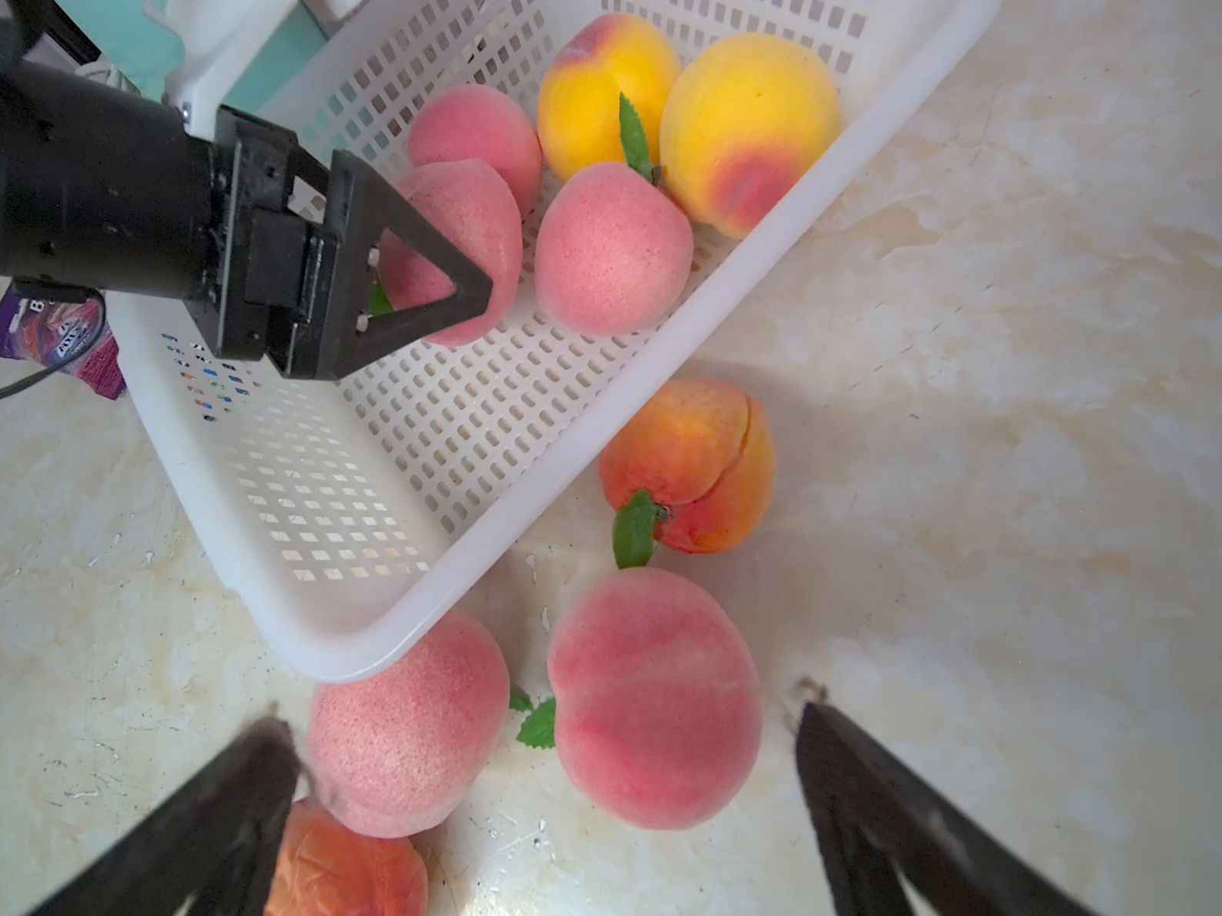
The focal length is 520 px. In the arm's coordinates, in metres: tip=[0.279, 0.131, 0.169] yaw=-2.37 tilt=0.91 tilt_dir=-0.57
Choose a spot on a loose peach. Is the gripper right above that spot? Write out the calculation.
Loose peach: at (654, 698)
Going straight down, the gripper lands at: (621, 721)
Offset right in the picture ≈ 0.012 m
Offset up in the picture ≈ 0.007 m
Picture right, in the arm's axes = (cos(yaw), sin(yaw)) = (cos(-2.37), sin(-2.37)) = (-0.717, -0.697)
Picture up, in the arm's axes = (-sin(yaw), cos(yaw)) = (0.697, -0.717)
Move = offset right * picture right + offset up * picture up = 0.012 * (-0.717, -0.697) + 0.007 * (0.697, -0.717) = (-0.004, -0.013) m
Goal = tip + move = (0.279, 0.131) + (-0.004, -0.013) = (0.275, 0.118) m
Length of the move = sqrt((-0.004)^2 + (-0.013)^2) = 0.014 m
Lined up (within 0.02 m)? 0.014 < 0.02, so yes
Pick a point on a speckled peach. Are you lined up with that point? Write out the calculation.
Speckled peach: at (411, 721)
Going straight down, the gripper lands at: (621, 721)
Offset right in the picture ≈ -0.074 m
Offset up in the picture ≈ -0.002 m
Picture right, in the arm's axes = (cos(yaw), sin(yaw)) = (cos(-2.37), sin(-2.37)) = (-0.717, -0.697)
Picture up, in the arm's axes = (-sin(yaw), cos(yaw)) = (0.697, -0.717)
Move = offset right * picture right + offset up * picture up = -0.074 * (-0.717, -0.697) + (-0.002) * (0.697, -0.717) = (0.052, 0.053) m
Goal = tip + move = (0.279, 0.131) + (0.052, 0.053) = (0.331, 0.184) m
Length of the move = sqrt(0.052^2 + 0.053^2) = 0.074 m
Lined up (within 0.02 m)? 0.074 >= 0.02, so no
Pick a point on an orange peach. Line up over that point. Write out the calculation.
Orange peach: at (691, 470)
Going straight down, the gripper lands at: (621, 721)
Offset right in the picture ≈ 0.031 m
Offset up in the picture ≈ 0.082 m
Picture right, in the arm's axes = (cos(yaw), sin(yaw)) = (cos(-2.37), sin(-2.37)) = (-0.717, -0.697)
Picture up, in the arm's axes = (-sin(yaw), cos(yaw)) = (0.697, -0.717)
Move = offset right * picture right + offset up * picture up = 0.031 * (-0.717, -0.697) + 0.082 * (0.697, -0.717) = (0.035, -0.080) m
Goal = tip + move = (0.279, 0.131) + (0.035, -0.080) = (0.314, 0.051) m
Length of the move = sqrt(0.035^2 + (-0.080)^2) = 0.087 m
Lined up already (within 0.02 m)? 0.087 >= 0.02, so no
